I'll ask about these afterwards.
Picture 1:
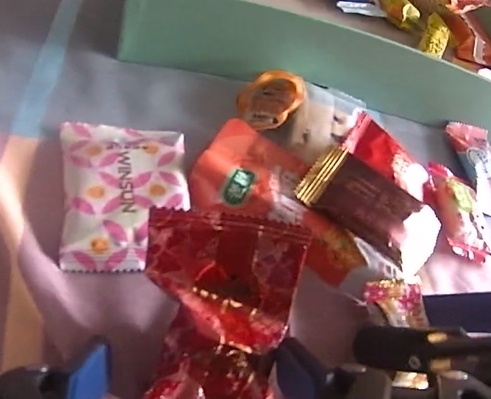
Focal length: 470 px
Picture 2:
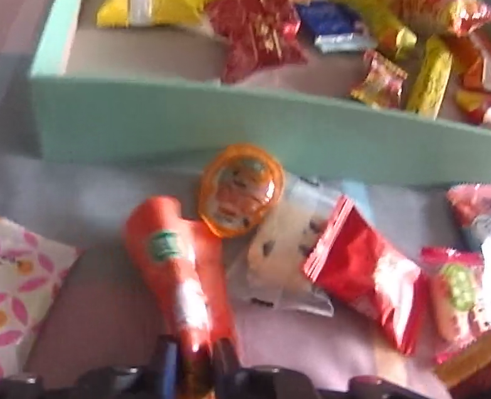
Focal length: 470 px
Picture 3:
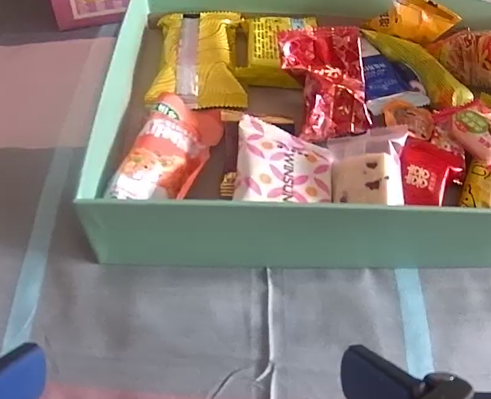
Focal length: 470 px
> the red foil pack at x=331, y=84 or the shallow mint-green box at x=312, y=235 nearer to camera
shallow mint-green box
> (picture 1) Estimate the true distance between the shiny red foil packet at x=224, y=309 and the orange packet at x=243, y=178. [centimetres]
8.4
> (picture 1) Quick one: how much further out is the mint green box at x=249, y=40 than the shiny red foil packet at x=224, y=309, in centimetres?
11.1
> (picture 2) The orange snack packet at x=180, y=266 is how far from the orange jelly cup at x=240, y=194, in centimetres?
7.0
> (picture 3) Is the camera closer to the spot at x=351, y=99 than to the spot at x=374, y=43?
yes
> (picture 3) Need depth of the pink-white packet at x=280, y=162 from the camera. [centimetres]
26.2
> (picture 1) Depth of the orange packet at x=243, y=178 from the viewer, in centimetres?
21.9
